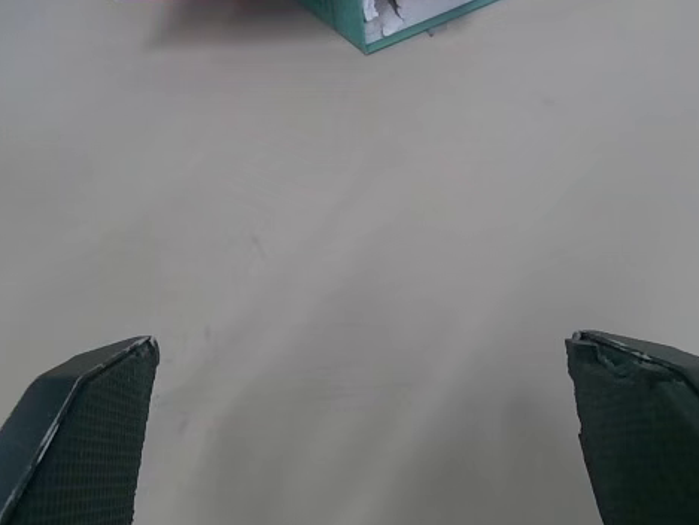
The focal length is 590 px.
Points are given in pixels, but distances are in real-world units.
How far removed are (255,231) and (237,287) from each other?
0.079ft

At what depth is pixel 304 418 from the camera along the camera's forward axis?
0.147 meters

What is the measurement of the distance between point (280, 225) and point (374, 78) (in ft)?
0.316

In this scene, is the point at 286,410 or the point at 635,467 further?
the point at 286,410

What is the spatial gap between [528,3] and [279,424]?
0.238m

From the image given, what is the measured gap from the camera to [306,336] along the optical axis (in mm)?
165

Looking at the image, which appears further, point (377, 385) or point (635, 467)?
point (377, 385)

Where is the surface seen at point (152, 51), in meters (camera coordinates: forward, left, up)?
(0.291, 0.099, 0.106)

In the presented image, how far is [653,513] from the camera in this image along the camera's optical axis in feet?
0.242

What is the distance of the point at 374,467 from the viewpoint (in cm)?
13.6

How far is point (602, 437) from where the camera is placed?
8.8 centimetres

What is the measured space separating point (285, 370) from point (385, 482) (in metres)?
0.042

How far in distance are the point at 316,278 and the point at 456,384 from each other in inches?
2.18

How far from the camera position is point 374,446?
0.458 ft

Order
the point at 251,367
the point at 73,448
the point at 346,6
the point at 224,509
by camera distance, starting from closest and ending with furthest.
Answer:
1. the point at 73,448
2. the point at 224,509
3. the point at 251,367
4. the point at 346,6

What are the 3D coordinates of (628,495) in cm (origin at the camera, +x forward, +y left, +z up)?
(8.0, -3.8, -3.2)

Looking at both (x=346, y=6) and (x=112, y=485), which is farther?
(x=346, y=6)

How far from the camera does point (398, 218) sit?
194mm

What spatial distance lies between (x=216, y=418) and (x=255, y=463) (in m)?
0.018

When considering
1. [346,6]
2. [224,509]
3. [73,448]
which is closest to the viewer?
[73,448]

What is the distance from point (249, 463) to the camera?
13.9cm

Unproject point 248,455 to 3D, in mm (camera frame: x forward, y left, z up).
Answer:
(141, 25, -48)

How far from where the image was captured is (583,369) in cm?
9.5
